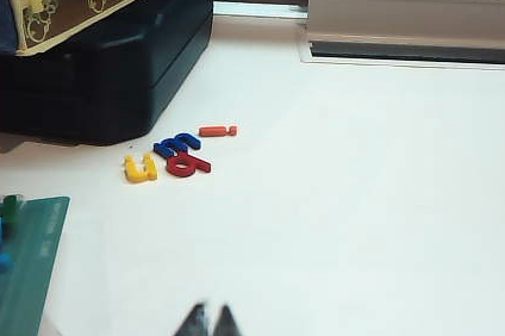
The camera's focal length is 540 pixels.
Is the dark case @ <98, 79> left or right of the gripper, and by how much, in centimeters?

11.6 centimeters to the left

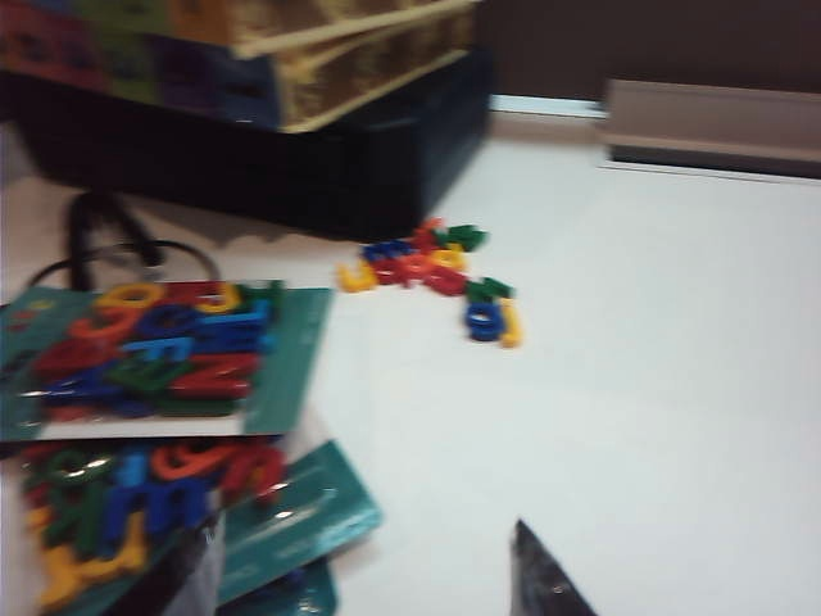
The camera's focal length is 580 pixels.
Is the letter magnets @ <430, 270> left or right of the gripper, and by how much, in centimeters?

1.2 centimeters to the right

